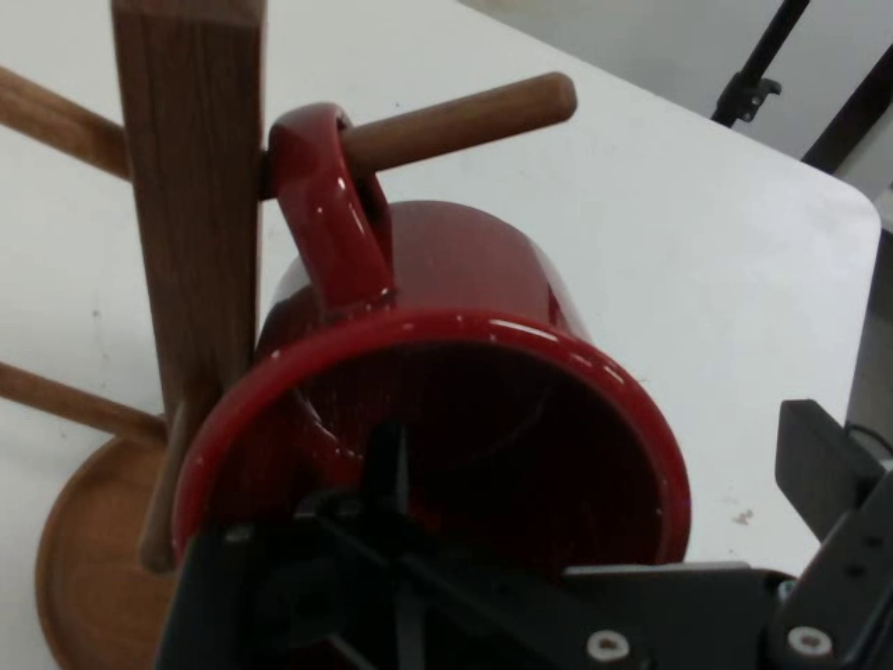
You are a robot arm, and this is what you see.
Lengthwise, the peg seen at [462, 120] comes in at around 4.3 cm.
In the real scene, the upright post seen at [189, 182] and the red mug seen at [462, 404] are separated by 12.1 cm, point to point.
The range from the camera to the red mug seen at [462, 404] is 24.9 cm.
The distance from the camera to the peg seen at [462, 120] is 15.1 cm.
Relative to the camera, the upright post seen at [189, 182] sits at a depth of 15.0 cm.
